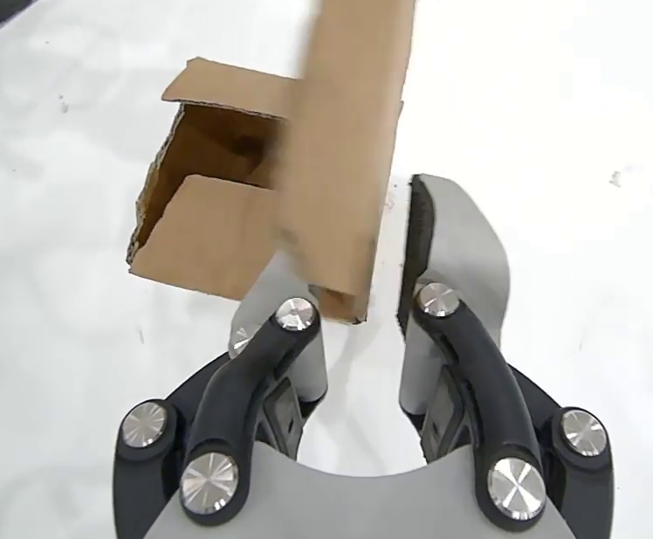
- distance from camera to the surface at column 588, row 397 (millimetres): 197
- proximity winner the surface at column 230, row 51 vs the surface at column 562, row 237: surface at column 562, row 237
- depth at the surface at column 154, row 385 (millimetres): 220
- the surface at column 594, row 323 observed depth (millimetres): 201
- the surface at column 30, row 505 z distance from camera (millimetres): 219
- the surface at column 549, row 259 z-depth (millimetres): 208
